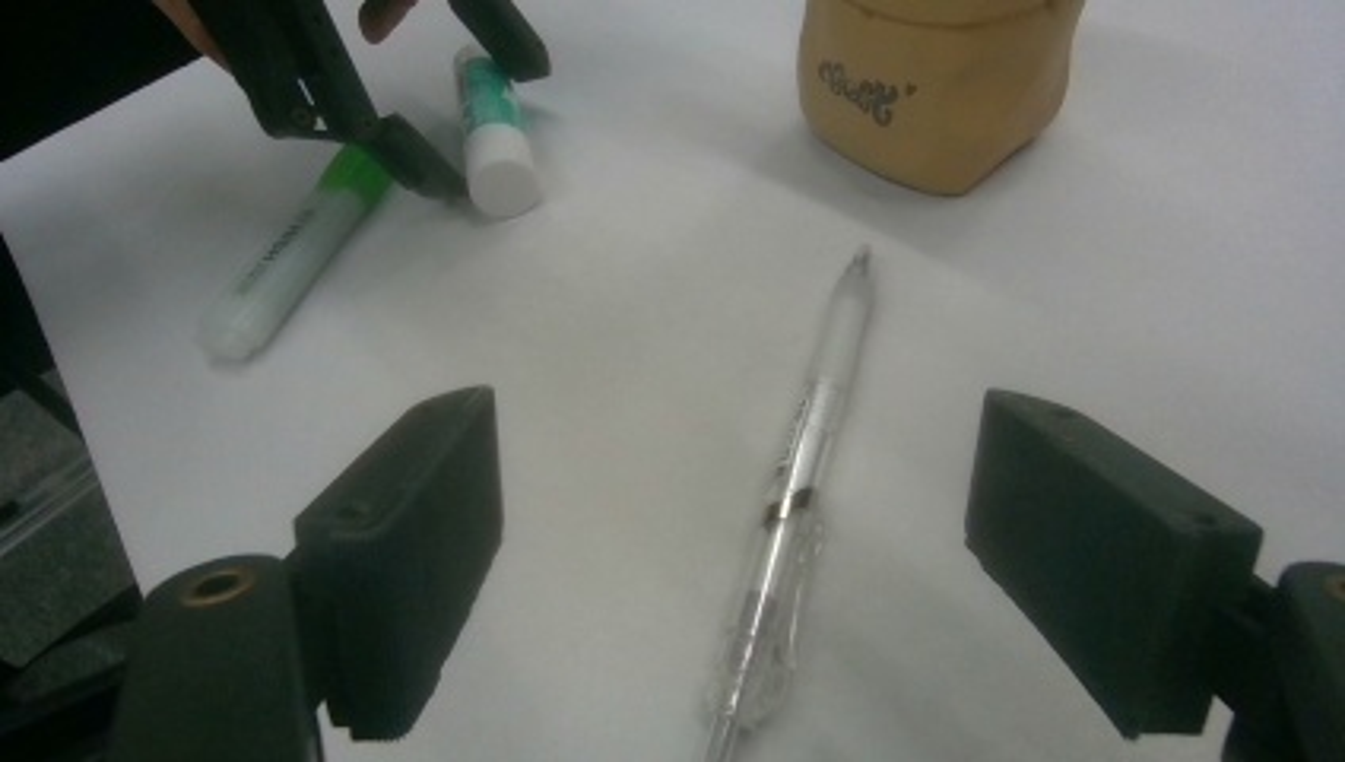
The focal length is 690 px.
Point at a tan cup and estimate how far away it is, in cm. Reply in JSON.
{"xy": [931, 74], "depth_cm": 19.2}
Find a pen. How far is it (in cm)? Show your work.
Location: (258, 300)
Endpoints: (272, 241), (317, 277)
Apparent span = √((317 − 272)² + (277 − 241)²) = 58 px
Actual span ≈ 2.1 cm
Distance from the camera = focal length × actual span / apparent span = 690 × 2.1 / 58 = 25.0 cm
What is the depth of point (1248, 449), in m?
0.16
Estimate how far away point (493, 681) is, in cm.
16.4
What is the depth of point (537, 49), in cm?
28.5
